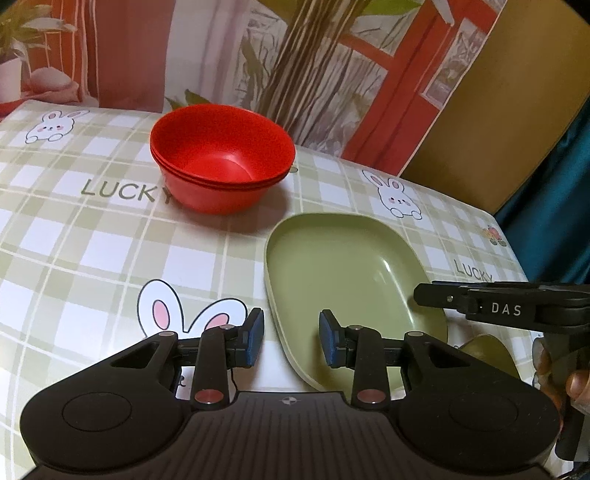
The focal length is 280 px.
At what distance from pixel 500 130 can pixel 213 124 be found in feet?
1.628

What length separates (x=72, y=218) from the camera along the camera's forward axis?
0.173 meters

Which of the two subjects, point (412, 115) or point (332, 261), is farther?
point (412, 115)

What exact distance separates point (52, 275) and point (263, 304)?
159 mm

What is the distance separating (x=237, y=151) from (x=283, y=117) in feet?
0.514

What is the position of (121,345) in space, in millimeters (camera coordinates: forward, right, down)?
(139, -102, 58)

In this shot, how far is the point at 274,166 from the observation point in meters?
0.228

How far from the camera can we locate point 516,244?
47.0cm

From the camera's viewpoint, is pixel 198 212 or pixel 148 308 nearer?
pixel 148 308

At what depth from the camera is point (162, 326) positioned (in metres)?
0.157

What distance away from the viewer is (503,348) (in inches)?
7.51

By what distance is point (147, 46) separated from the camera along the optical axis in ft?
0.821

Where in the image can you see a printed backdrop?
[313, 74]

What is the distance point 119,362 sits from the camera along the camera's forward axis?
6.9 centimetres

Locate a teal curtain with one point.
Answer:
[553, 192]

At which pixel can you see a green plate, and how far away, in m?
(342, 280), 0.217 m

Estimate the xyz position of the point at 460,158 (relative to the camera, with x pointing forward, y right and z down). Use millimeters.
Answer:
(432, 326, -173)

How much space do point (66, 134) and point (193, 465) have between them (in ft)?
1.149

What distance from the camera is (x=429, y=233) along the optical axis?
328 millimetres
